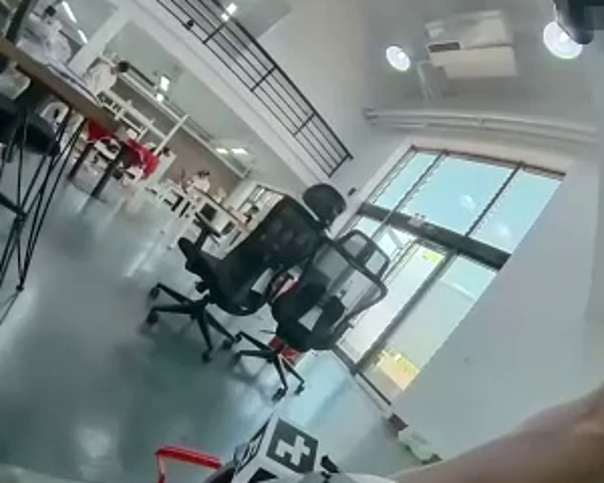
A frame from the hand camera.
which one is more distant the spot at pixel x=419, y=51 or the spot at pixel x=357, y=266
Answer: For the spot at pixel x=419, y=51 versus the spot at pixel x=357, y=266, the deeper object is the spot at pixel x=419, y=51.
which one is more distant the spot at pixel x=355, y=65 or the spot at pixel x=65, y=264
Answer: For the spot at pixel x=355, y=65 versus the spot at pixel x=65, y=264, the deeper object is the spot at pixel x=355, y=65.
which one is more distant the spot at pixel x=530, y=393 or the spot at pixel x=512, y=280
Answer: For the spot at pixel x=530, y=393 versus the spot at pixel x=512, y=280, the deeper object is the spot at pixel x=512, y=280.
